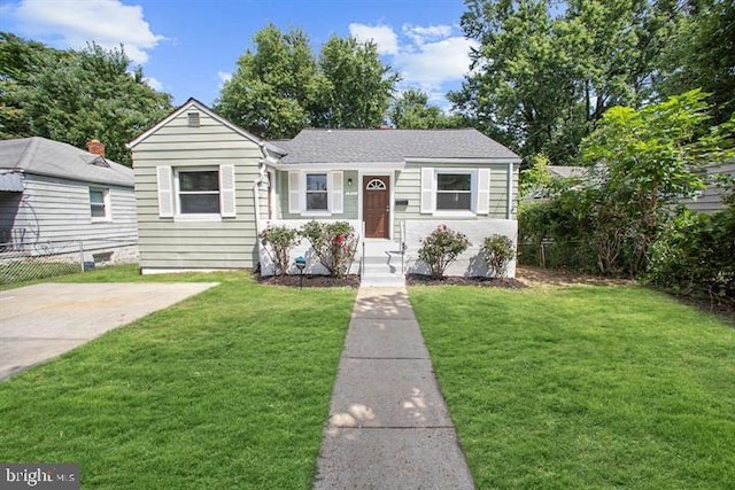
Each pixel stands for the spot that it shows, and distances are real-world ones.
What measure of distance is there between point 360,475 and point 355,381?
1.22 metres

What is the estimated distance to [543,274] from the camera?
27.9ft

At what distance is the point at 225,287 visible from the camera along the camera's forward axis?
23.6 ft

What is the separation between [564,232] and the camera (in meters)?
8.89

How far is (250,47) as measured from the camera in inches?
980

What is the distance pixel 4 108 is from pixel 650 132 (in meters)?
28.4

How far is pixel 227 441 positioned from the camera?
236 cm

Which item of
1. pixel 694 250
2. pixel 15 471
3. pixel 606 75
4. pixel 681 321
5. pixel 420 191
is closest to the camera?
pixel 15 471

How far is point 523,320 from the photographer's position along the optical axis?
16.4ft

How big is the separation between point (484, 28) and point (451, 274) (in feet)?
73.9

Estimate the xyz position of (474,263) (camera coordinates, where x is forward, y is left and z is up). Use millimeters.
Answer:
(7977, -2411, -413)

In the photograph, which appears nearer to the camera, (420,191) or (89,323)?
(89,323)

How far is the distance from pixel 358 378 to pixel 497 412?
1.28 m

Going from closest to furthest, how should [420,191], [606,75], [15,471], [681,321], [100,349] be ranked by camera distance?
[15,471] < [100,349] < [681,321] < [420,191] < [606,75]

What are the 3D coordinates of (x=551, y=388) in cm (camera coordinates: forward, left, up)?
(310, -161, -125)

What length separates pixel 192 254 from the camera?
8805 mm

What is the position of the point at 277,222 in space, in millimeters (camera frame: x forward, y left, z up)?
(8109, 2058, 524)

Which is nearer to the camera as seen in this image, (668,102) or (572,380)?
(572,380)

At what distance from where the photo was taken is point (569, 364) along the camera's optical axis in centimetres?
359

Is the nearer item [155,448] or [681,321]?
[155,448]

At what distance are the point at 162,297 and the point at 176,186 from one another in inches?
136

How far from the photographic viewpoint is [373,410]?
2865mm

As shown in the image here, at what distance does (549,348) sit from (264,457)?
3.24 metres
